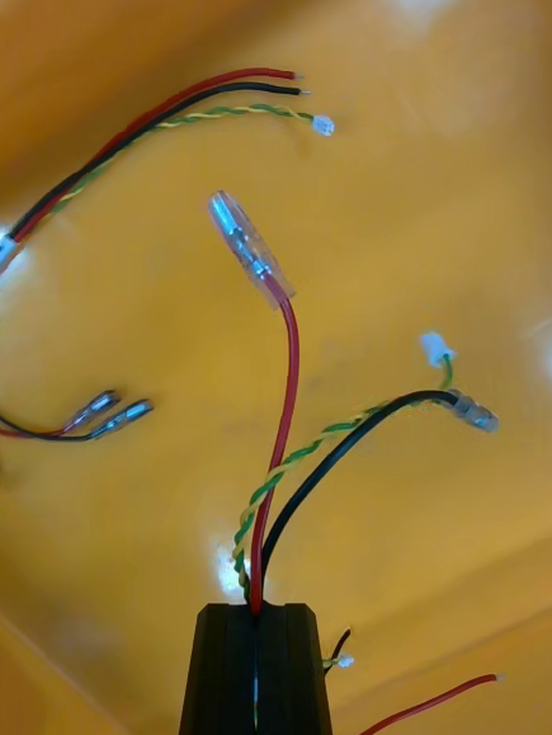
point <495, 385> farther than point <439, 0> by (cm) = 4.4
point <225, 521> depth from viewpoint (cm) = 19.6
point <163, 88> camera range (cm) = 14.4
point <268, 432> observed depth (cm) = 18.5
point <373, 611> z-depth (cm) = 22.0
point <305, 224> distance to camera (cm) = 16.1
